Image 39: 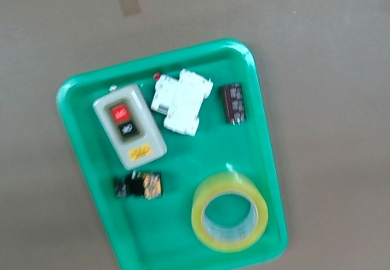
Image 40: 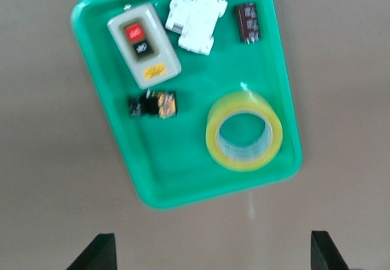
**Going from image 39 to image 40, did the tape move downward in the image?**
no

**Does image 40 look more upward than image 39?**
no

